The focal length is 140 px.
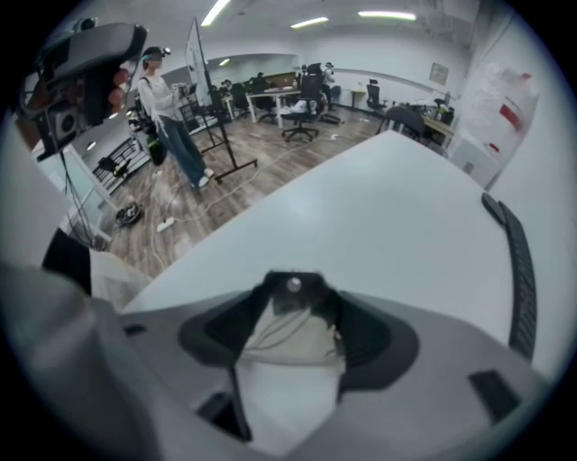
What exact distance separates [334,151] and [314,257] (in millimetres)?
2226

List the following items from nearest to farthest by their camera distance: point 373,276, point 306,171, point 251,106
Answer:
point 373,276
point 306,171
point 251,106

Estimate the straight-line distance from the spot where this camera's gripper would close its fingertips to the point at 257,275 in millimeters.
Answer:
37

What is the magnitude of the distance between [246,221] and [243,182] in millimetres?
1538

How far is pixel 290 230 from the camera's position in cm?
15.8

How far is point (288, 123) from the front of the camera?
274.5cm

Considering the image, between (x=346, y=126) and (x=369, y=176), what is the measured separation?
3.569 m

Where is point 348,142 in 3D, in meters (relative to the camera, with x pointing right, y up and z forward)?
(1.017, 1.525, 2.117)

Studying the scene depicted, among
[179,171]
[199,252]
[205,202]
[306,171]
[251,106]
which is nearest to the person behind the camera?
[199,252]

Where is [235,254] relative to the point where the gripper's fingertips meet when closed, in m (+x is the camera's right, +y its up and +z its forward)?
(-0.057, 0.021, 0.038)

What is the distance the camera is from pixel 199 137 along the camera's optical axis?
9.998ft

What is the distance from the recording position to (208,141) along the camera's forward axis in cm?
264.4

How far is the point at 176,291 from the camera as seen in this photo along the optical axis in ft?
0.389

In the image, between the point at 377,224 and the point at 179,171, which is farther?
the point at 179,171

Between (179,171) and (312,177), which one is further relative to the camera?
(179,171)

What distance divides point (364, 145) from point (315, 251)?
0.304 meters

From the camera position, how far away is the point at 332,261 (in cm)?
13.3

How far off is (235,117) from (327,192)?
18.512ft

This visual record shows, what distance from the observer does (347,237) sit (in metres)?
0.147

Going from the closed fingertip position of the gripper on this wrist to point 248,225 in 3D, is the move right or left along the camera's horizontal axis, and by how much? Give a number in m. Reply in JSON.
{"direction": "left", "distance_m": 0.049}

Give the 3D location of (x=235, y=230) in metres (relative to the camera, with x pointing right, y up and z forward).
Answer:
(-0.072, -0.006, 0.162)

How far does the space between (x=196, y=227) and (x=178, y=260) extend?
4.238ft

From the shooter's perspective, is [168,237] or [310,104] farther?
[310,104]

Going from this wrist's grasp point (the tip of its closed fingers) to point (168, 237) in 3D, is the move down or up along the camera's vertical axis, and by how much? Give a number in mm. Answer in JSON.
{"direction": "down", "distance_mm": 61}

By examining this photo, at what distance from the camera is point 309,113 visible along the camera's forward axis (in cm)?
171.5

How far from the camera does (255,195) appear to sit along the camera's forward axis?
137.3cm

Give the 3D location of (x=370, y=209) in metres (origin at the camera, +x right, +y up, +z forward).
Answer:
(0.107, 0.023, 0.167)
